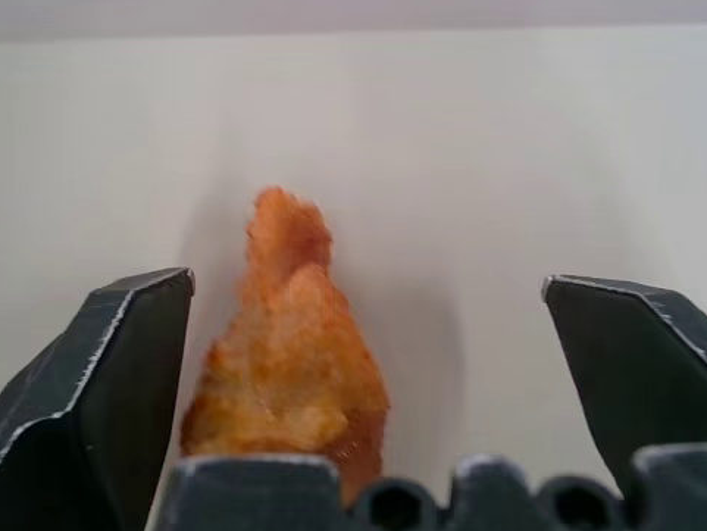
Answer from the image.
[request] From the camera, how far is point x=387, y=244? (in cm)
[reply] 11.6 cm.
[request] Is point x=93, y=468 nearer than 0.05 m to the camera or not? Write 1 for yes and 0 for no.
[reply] 0
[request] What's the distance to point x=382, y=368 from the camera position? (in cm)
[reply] 10.8 cm.
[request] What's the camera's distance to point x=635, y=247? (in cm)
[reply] 11.6 cm.
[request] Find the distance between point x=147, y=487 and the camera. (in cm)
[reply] 7.6 cm.
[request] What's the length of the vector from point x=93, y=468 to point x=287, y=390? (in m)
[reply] 0.031 m.
